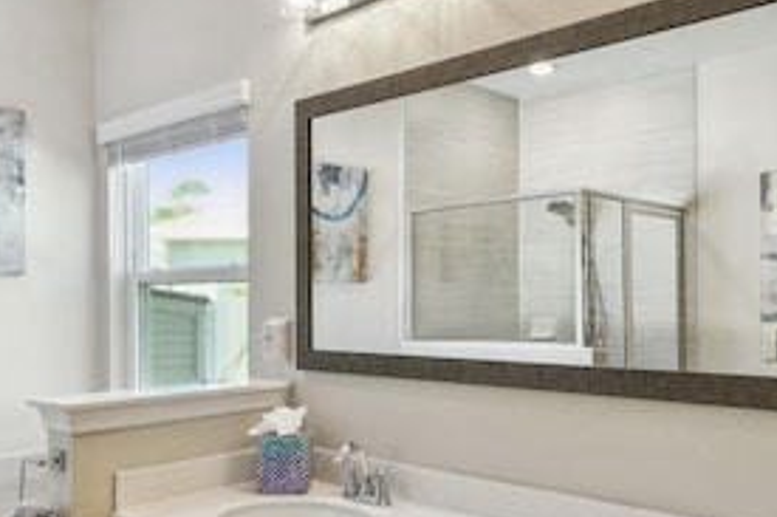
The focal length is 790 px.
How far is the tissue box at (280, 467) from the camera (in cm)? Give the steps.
Edge pixels: (284, 434), (284, 495)
Actual size ~ 15.7 cm
Size in the image = 495 - 434 = 61 px
Distance = focal length * actual size / size in the image = 790 * 15.7 / 61 = 203.3 cm
